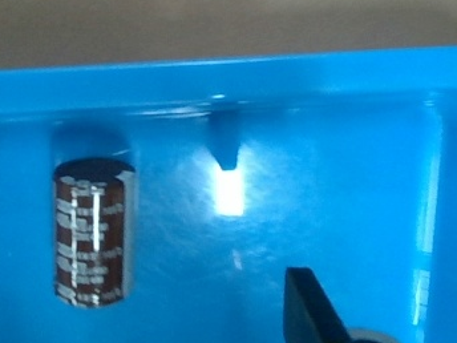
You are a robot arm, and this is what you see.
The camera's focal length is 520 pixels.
Operator: Is the capacitor closer to the image's right edge than to its left edge?
[A] no
[B] yes
Robot: A
Operator: With the camera turning rightward, would whatever is at the centre of the current view leave the shot later or earlier than the capacitor?
[A] earlier
[B] later
Robot: B
